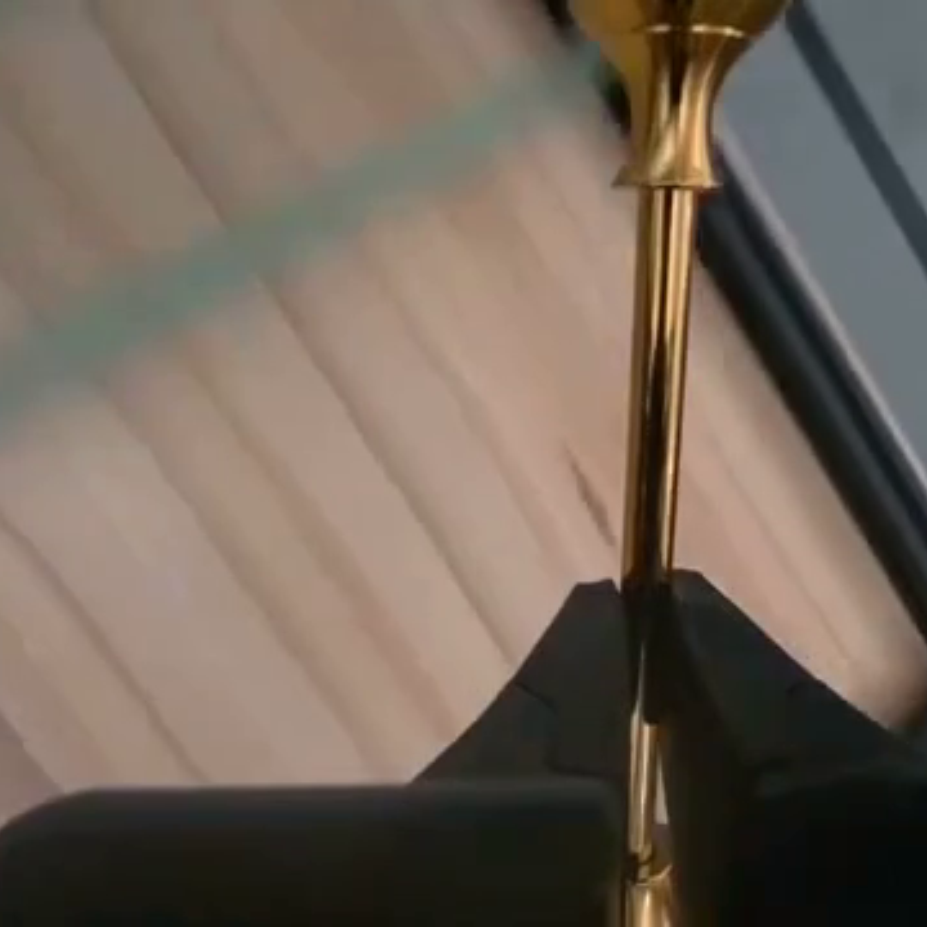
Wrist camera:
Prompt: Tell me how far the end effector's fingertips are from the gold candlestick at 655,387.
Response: 3.1 cm.

